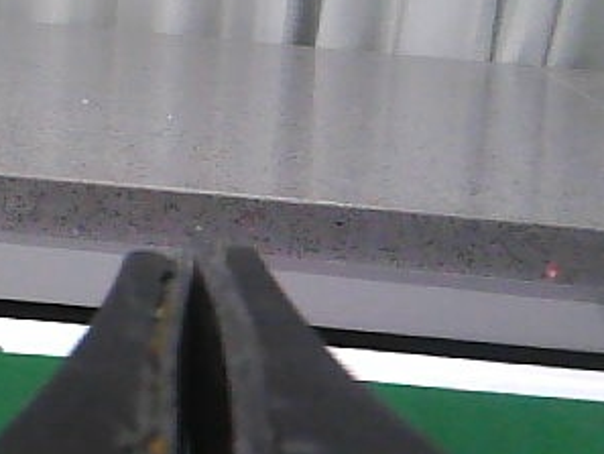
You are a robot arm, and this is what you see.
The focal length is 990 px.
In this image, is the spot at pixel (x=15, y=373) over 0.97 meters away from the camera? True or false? false
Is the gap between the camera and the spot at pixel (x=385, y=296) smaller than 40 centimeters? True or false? false
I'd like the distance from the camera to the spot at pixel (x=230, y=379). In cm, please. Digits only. 9
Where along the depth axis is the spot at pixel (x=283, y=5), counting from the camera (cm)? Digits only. 104
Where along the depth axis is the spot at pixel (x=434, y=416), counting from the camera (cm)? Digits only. 46
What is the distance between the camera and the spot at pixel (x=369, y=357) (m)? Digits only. 0.66
